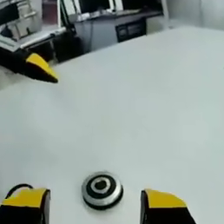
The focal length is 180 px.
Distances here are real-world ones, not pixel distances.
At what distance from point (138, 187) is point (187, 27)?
105.9 centimetres

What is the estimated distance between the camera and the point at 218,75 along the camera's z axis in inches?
15.36

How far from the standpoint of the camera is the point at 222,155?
0.672 ft

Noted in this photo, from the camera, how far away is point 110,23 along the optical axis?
6.107ft

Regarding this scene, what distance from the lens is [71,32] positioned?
2.451 ft

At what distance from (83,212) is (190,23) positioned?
1841 millimetres

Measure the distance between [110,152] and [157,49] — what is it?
0.492 metres

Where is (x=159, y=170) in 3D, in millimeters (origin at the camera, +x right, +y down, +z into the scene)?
(57, 70, 208)

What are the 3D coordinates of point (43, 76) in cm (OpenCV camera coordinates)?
(-8.2, -4.2, 20.9)

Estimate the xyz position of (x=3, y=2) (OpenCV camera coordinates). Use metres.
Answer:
(-2.842, -2.912, 3.607)

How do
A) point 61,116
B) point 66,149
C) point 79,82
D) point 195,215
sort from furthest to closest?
point 79,82 → point 61,116 → point 66,149 → point 195,215

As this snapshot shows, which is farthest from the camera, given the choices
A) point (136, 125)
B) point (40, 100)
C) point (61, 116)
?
point (40, 100)

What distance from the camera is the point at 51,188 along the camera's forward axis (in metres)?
0.201

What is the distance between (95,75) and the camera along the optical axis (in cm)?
48.7

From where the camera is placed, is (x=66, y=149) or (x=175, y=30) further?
(x=175, y=30)

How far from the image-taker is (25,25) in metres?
3.456

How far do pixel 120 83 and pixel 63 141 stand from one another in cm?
20.5

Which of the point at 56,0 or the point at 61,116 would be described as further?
the point at 56,0

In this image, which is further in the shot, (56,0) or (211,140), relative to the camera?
(56,0)

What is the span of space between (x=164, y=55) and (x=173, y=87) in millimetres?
218

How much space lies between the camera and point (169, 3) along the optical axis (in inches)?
59.06

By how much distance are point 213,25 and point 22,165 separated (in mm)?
2601

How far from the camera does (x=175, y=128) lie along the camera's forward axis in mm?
265
